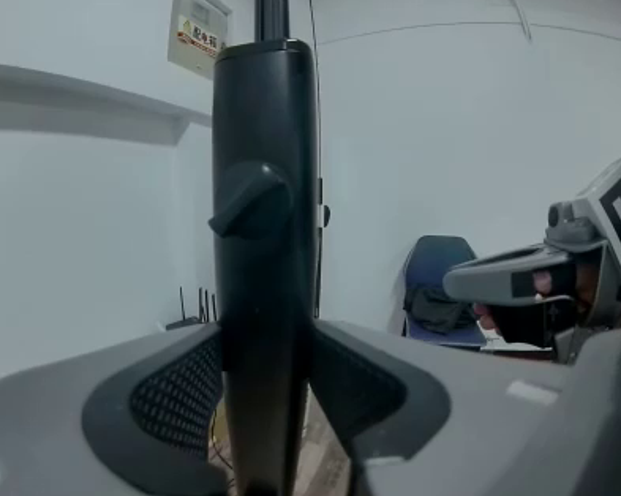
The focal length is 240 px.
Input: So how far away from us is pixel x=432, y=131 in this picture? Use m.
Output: 1.284 m.
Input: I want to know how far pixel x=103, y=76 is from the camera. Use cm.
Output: Somewhere near 46.2 cm.
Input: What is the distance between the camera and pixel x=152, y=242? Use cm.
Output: The camera is 91.2 cm from pixel x=152, y=242.
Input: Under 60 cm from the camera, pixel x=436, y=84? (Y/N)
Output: N
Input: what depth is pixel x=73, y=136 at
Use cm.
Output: Around 48.7 cm.
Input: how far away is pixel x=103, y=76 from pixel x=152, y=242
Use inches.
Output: 27.5 in or so.
